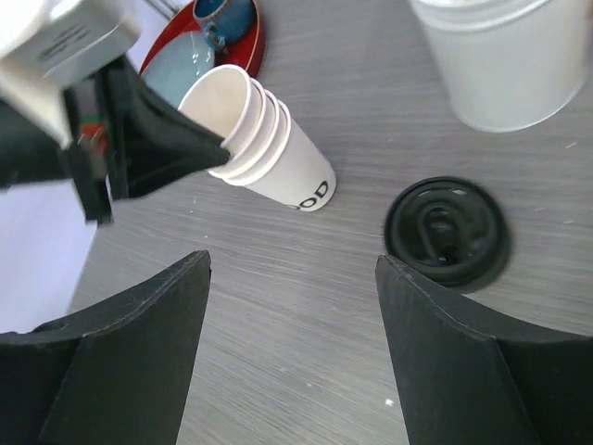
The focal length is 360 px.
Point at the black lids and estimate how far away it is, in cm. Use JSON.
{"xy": [448, 232], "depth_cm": 26.0}
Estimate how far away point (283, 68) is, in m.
0.502
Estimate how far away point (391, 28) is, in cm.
41.9
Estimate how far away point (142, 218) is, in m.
0.591
